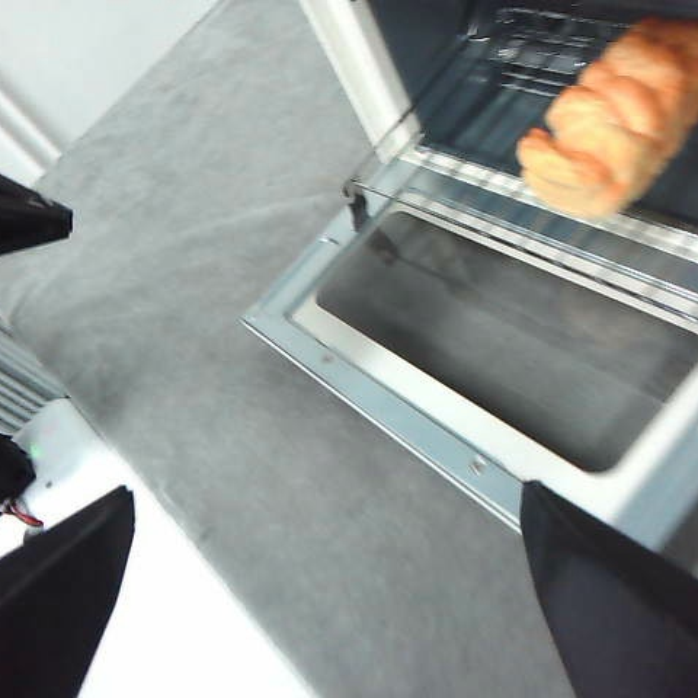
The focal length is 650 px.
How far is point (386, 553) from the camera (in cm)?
36.6
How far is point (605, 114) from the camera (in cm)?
29.6
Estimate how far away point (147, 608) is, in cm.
41.2
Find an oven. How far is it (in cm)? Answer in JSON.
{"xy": [524, 341], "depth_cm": 40.0}
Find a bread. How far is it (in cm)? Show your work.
Location: (621, 122)
Edge pixels: (582, 72), (674, 152)
Apparent size = √((674 - 582)² + (152 - 72)²) = 122 px
True size ≈ 5.7 cm
Distance = focal length × true size / apparent size = 650 × 5.7 / 122 = 30.4 cm
